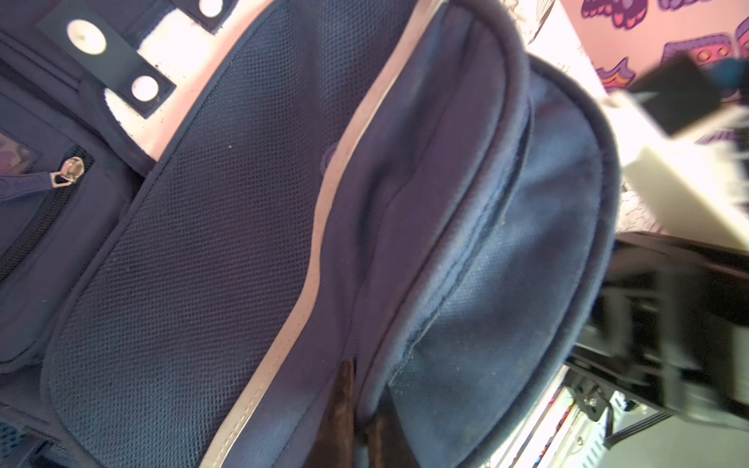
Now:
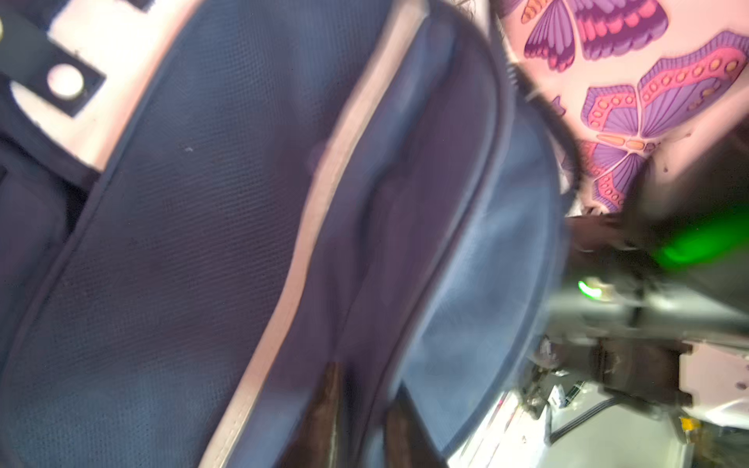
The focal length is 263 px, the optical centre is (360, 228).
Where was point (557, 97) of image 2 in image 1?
[624, 60]
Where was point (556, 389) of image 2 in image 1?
[619, 391]
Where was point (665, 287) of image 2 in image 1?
moved
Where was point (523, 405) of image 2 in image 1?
[579, 404]
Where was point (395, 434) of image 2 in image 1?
on the gripper
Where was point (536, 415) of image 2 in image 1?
[595, 416]
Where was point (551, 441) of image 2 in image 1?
[611, 443]
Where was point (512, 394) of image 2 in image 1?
[565, 392]
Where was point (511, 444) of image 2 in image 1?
[563, 443]
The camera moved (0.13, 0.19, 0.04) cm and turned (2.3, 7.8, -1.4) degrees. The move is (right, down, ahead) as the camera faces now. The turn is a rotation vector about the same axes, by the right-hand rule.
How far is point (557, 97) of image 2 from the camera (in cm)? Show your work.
Same point in image 1: (624, 60)
Lens distortion: small, but non-square pixels can throw off triangulation
Depth ≈ 49.9 cm
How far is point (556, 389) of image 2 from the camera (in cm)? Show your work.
Same point in image 1: (619, 391)
Lens distortion: small, but non-square pixels can throw off triangulation
Depth ≈ 41.3 cm
